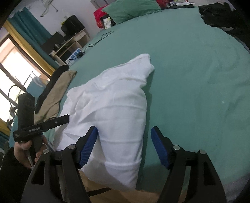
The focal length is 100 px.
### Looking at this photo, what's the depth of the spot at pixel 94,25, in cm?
Roughly 137.5 cm.

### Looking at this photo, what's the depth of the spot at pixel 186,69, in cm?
Roughly 15.6 cm.

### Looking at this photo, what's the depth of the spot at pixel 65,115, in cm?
Roughly 16.9 cm.

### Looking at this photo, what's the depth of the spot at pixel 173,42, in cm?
Roughly 22.2 cm.

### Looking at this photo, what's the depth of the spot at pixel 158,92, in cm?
Roughly 16.4 cm.

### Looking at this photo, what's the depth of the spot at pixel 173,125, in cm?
Roughly 12.3 cm.

